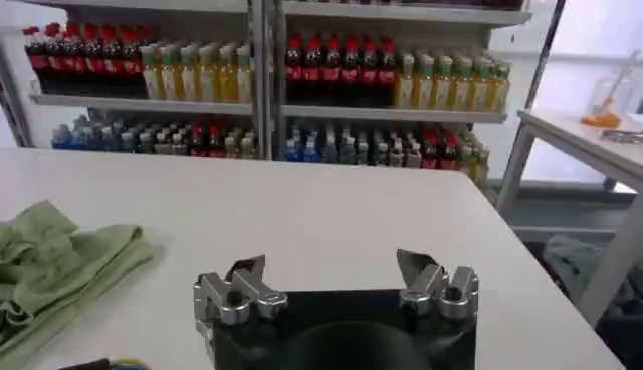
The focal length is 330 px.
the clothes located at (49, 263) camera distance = 34.4 centimeters
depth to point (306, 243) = 42.8 centimeters
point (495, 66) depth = 125.3 centimeters
